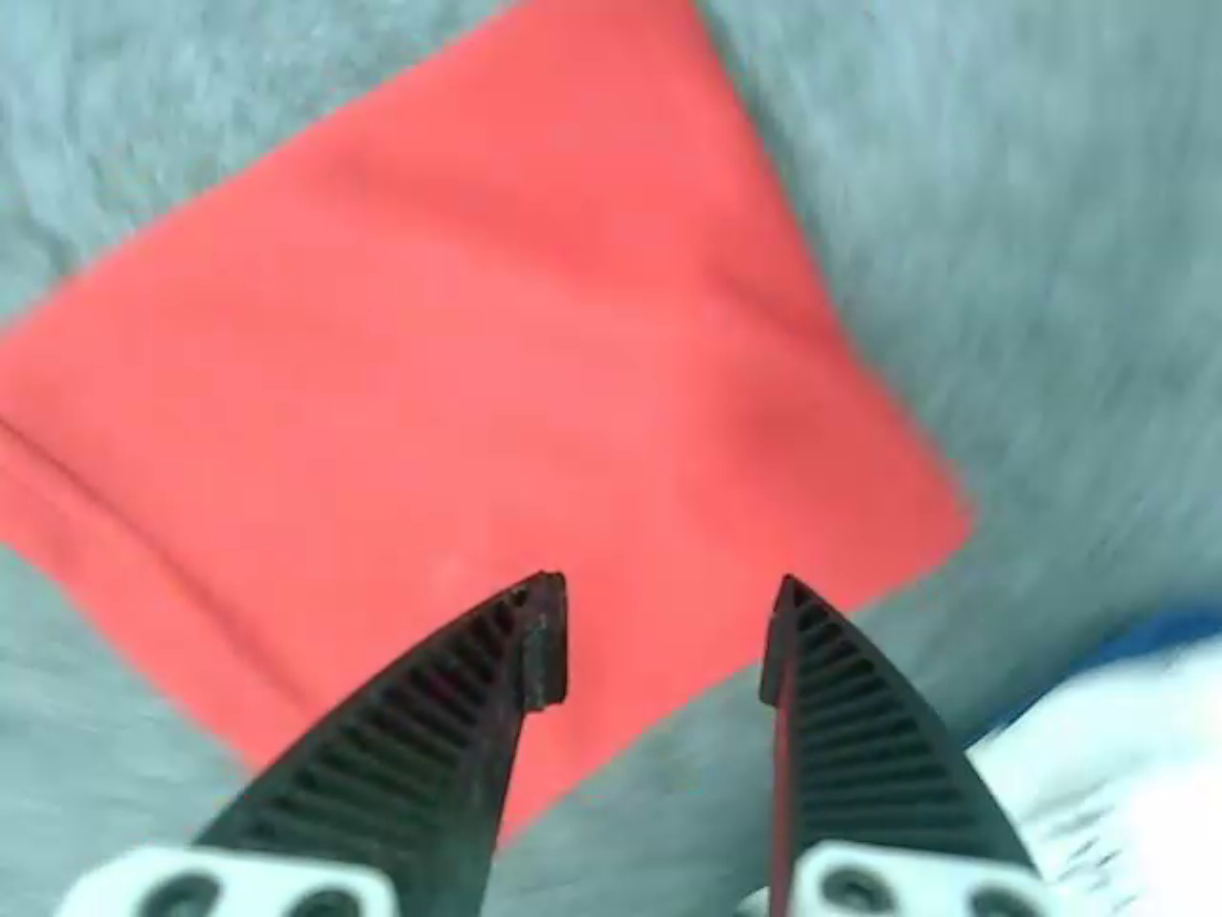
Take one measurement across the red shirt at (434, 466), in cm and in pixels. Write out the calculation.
Actual size ≈ 19.0 cm
Opposite edges: (128, 654), (802, 241)
Size in the image = √((802 - 128)² + (654 - 241)²) = 790 px
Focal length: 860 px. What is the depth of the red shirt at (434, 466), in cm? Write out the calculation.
Depth = focal length × actual size / size in the image = 860 × 19.0 / 790 = 20.7 cm
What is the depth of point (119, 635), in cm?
21.1
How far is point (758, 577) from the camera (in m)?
0.218
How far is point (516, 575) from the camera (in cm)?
21.4
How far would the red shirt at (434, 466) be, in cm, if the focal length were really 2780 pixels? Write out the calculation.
Depth = focal length × actual size / size in the image = 2780 × 19.0 / 790 = 66.9 cm
